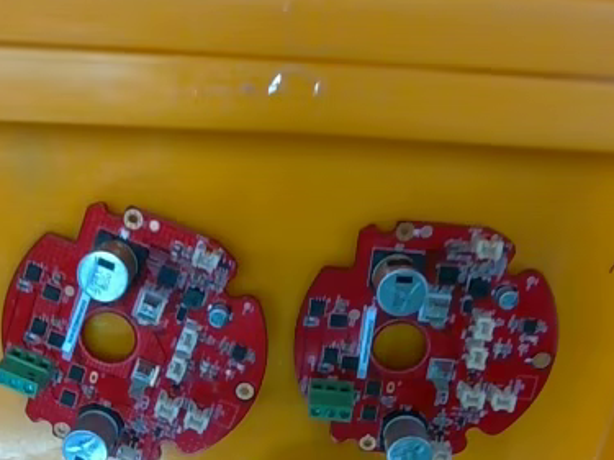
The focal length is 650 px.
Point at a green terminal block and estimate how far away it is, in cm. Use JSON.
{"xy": [22, 370], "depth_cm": 21.6}
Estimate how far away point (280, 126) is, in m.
0.14
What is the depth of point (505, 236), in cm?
21.7
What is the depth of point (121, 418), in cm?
23.0
